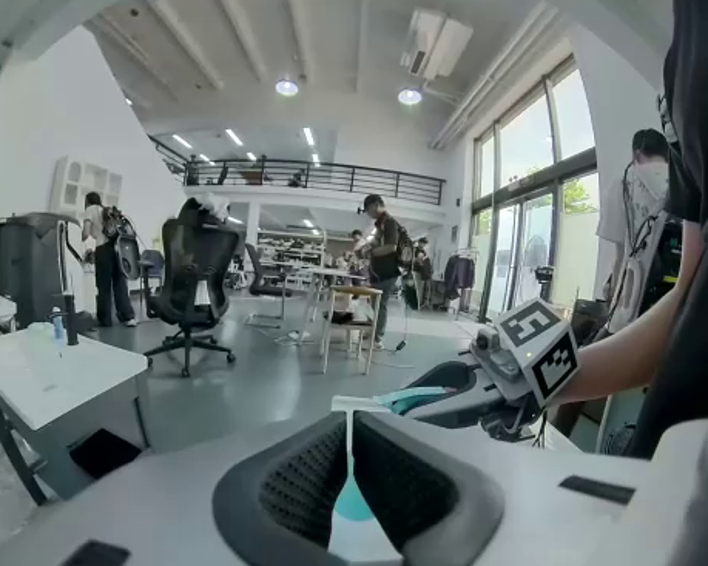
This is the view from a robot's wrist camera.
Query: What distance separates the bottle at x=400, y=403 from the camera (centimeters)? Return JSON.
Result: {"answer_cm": 22.9}
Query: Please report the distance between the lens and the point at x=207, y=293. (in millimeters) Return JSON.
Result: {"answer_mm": 1397}
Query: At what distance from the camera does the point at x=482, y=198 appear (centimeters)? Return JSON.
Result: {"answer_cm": 491.1}
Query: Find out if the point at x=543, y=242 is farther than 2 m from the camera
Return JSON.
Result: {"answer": true}
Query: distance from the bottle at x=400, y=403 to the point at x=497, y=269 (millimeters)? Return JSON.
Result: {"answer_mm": 5033}
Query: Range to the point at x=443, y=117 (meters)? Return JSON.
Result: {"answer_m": 5.882}
